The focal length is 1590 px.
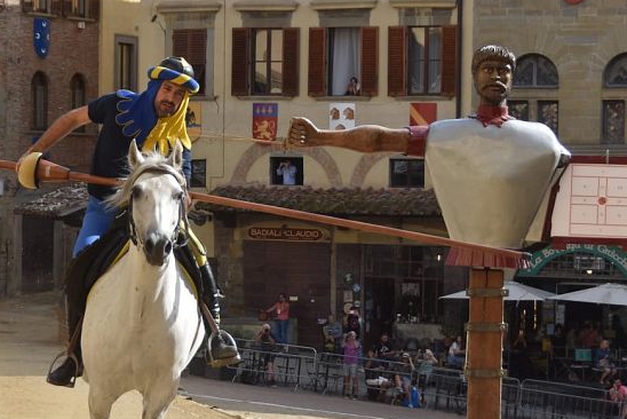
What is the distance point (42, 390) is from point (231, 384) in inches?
352

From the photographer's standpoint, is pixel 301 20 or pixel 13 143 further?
pixel 13 143

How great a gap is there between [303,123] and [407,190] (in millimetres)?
26695

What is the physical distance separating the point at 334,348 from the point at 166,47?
9.96 metres

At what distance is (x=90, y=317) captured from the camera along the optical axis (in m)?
12.1

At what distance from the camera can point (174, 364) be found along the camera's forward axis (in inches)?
467

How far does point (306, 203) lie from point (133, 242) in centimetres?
2815

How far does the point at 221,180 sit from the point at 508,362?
33.3ft

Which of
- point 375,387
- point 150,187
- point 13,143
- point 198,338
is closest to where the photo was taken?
point 150,187

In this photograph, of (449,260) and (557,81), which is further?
(557,81)

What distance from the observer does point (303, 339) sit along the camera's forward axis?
130 feet

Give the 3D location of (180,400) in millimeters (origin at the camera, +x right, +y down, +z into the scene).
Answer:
(-1783, 2549, 21252)

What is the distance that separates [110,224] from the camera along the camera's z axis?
12.9 meters

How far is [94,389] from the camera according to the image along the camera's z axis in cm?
1213

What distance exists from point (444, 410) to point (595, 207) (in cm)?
1794

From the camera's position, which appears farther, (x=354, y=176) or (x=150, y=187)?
(x=354, y=176)

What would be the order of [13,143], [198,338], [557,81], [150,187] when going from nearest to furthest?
[150,187] < [198,338] < [557,81] < [13,143]

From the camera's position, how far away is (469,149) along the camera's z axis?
1280 cm

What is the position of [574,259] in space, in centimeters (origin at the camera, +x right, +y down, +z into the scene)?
(600, 114, 3646)

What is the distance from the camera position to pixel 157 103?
12.7 metres

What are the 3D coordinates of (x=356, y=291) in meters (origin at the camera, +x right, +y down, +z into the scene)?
(1.06, 2.02, 39.29)

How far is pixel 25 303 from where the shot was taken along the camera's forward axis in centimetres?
4554

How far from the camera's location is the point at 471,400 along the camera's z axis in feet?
43.3
